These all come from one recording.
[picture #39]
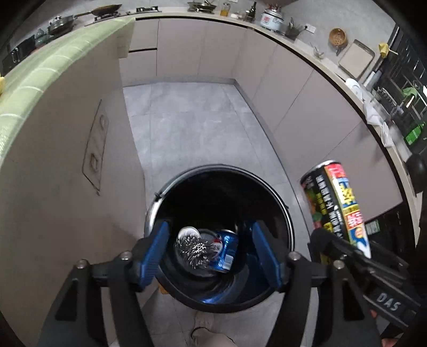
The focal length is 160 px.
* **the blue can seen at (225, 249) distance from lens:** 34.2 cm
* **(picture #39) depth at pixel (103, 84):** 27.9 cm
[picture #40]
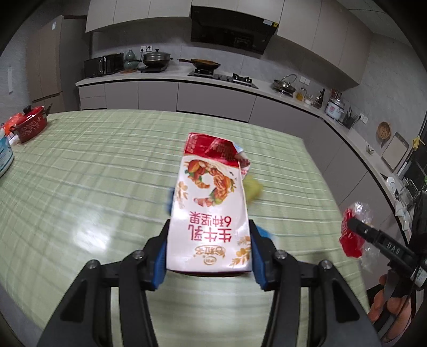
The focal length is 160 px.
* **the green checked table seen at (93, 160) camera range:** 29.7 cm
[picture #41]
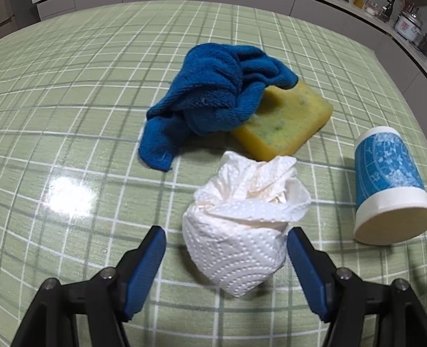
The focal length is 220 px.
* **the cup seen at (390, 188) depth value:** 11.1 cm
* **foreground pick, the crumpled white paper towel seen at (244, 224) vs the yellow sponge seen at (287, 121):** the crumpled white paper towel
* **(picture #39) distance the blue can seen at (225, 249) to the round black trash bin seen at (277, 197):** 16.4 cm
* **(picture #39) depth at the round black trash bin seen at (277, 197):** 28.1 cm
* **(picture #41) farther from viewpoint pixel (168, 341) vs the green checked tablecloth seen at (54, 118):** the green checked tablecloth seen at (54, 118)
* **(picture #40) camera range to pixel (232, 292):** 17.1 cm
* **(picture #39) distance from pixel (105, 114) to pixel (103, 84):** 7.9 cm
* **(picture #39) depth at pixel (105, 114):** 31.9 cm
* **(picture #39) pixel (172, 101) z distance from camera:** 136.2 cm
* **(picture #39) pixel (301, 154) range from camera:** 97.7 cm
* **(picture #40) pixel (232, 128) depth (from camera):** 47.8 cm
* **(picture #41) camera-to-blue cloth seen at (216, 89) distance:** 13.6 cm
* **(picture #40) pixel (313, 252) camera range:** 22.5 cm
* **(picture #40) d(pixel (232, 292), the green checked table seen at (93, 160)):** 36.7 cm
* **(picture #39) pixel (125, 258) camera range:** 7.1 cm
